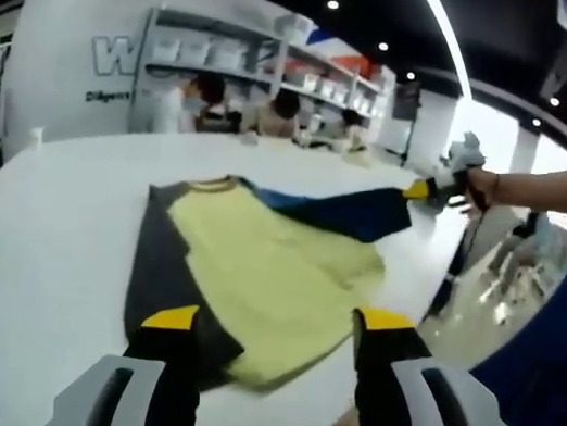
Query: What's the as-the-crow-flies distance from the spot at pixel (453, 173) to the blue sleeve seen at (351, 212), in meters?
Result: 0.211 metres
Query: The spot at pixel (118, 203) is how far from the spot at pixel (287, 33), in meters?
Result: 2.847 metres
Query: Which is closer to where the photo was taken from, the spot at pixel (247, 260) or the blue sleeve seen at (351, 212)?
Result: the spot at pixel (247, 260)
